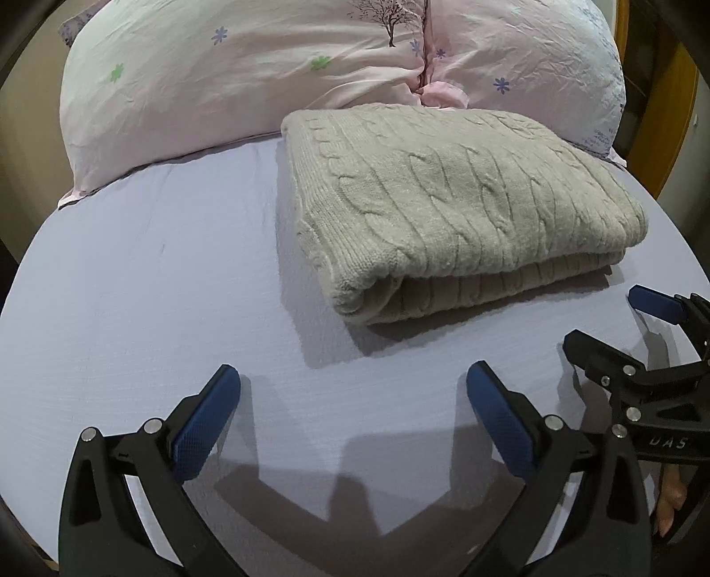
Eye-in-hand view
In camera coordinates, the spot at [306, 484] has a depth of 95 mm.
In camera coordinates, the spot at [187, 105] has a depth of 206 mm.
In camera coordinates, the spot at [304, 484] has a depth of 95 mm.
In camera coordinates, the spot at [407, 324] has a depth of 137 mm.
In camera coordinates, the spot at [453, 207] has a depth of 119 mm.
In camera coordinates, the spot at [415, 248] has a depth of 103 mm.
